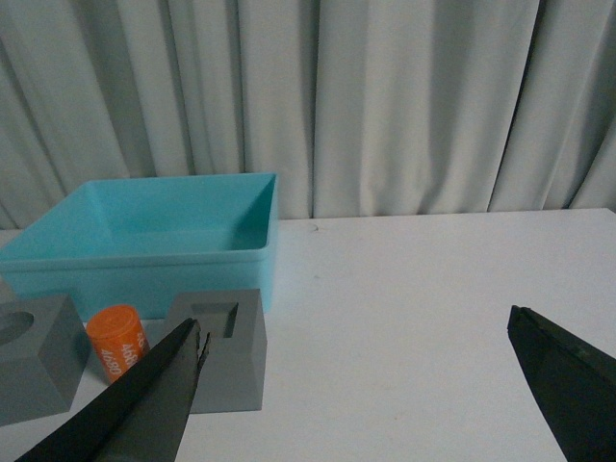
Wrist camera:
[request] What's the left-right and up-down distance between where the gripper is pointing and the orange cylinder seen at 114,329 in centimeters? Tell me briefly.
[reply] 19.0 centimetres to the left and 18.4 centimetres down, roughly.
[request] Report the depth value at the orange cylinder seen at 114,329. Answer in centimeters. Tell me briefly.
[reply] 35.5 centimetres, roughly.
